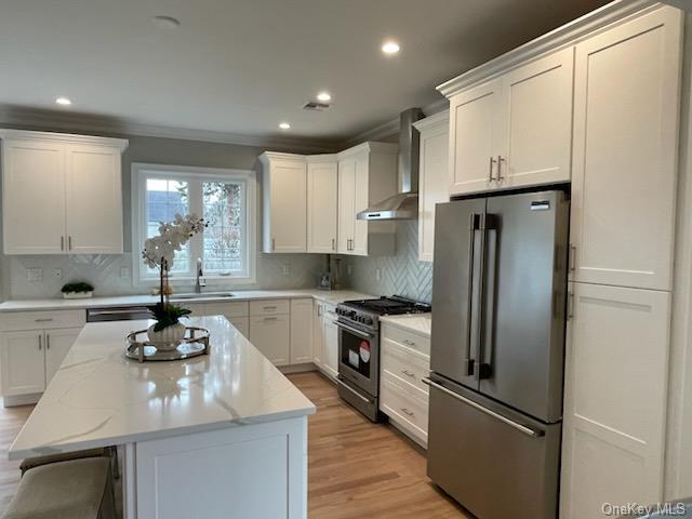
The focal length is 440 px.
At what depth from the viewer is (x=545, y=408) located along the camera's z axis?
195cm

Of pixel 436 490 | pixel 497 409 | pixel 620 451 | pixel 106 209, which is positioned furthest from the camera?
pixel 106 209

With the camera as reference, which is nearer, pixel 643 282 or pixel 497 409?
pixel 643 282

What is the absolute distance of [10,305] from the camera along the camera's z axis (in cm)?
396

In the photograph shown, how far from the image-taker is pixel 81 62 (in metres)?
2.95

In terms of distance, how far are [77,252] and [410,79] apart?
3.43 meters

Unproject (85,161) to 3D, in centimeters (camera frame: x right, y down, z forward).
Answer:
(-247, -93, 421)

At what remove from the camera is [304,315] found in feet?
16.2

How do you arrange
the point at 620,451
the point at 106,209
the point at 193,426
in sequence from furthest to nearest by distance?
the point at 106,209
the point at 620,451
the point at 193,426

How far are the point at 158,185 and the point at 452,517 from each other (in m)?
4.24

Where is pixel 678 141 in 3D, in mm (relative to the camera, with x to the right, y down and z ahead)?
(1168, -416, 1559)

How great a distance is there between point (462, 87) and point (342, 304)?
223 cm

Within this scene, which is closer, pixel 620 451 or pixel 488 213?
pixel 620 451

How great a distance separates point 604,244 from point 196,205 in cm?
431

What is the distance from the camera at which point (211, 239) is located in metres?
5.19

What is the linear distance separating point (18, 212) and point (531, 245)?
4326 mm

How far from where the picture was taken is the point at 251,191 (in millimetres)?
5281

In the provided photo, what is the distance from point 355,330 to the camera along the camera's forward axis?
12.8 ft

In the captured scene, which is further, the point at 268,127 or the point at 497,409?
the point at 268,127

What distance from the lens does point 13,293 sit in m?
4.29

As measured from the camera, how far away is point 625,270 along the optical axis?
1.72m

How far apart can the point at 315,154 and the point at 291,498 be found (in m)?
4.42

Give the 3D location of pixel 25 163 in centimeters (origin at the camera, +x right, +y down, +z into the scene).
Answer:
(-290, -87, 402)
